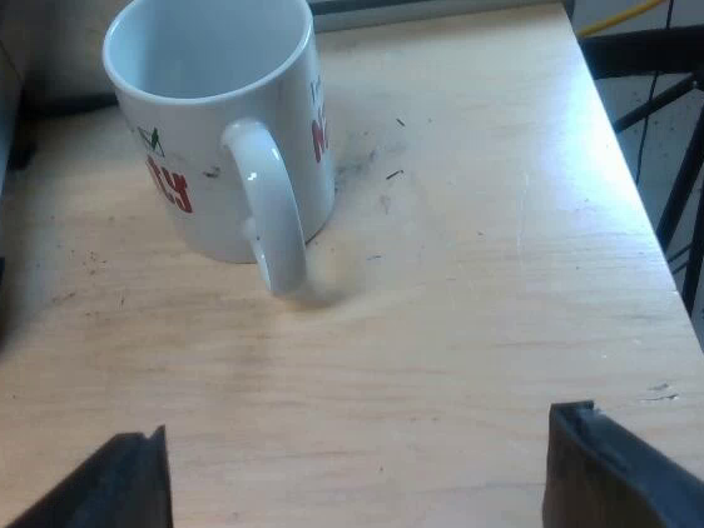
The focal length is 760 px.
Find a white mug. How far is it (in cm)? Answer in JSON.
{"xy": [219, 128], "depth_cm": 28.6}
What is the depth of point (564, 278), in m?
0.33
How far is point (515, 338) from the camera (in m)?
0.32
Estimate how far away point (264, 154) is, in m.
0.28
